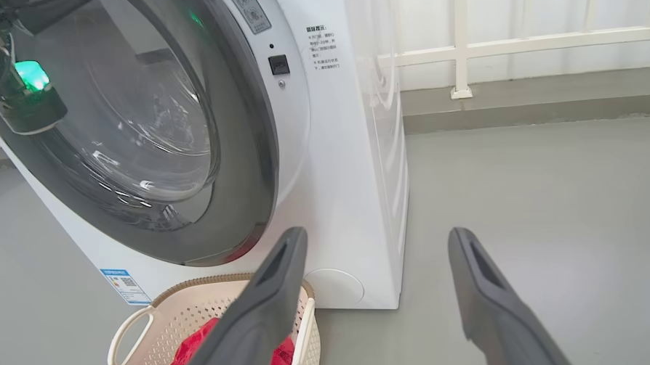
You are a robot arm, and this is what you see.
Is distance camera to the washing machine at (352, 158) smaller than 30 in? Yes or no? Yes.
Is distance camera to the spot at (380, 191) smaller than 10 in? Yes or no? No.
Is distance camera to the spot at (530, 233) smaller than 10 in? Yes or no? No.
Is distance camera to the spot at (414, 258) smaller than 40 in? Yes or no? Yes.
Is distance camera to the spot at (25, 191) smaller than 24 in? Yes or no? No.
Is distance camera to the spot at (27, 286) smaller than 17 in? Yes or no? No.
